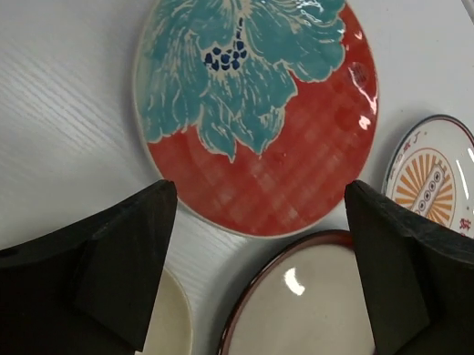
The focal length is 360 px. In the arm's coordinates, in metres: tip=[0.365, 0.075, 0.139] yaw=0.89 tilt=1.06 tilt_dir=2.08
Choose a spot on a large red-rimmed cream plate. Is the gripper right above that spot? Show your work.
Large red-rimmed cream plate: at (301, 310)
Spot straight below the gripper: (181, 179)
Offset right in the picture ≈ 0.111 m
Offset up in the picture ≈ -0.117 m
Picture right, in the arm's axes = (cos(yaw), sin(yaw)) = (cos(0.89), sin(0.89)) = (0.629, 0.777)
Picture up, in the arm's axes = (-sin(yaw), cos(yaw)) = (-0.777, 0.629)
Move = offset right × picture right + offset up × picture up = 0.111 × (0.629, 0.777) + (-0.117) × (-0.777, 0.629) = (0.161, 0.013) m
Target = tip + move = (0.365, 0.075) + (0.161, 0.013) = (0.526, 0.088) m
Length of the move = √(0.161² + 0.013²) = 0.162 m
Lined up (within 0.02 m)? 0.162 ≥ 0.02, so no
